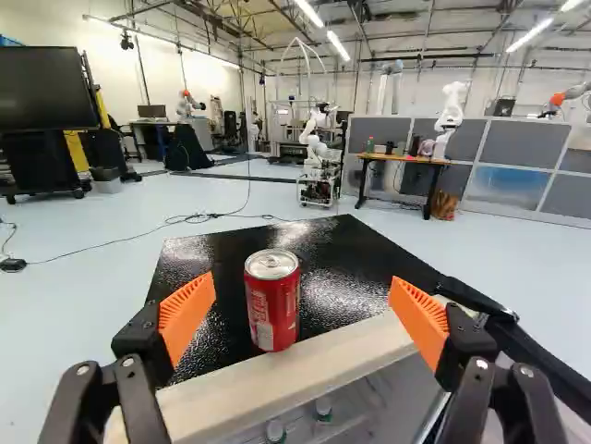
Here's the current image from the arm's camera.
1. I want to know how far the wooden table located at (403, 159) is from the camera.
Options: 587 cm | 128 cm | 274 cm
274 cm
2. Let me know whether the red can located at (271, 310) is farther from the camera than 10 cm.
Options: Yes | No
Yes
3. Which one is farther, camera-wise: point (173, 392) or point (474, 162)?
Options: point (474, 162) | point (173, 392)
point (474, 162)
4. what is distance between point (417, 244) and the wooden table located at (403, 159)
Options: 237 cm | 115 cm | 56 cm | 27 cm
115 cm
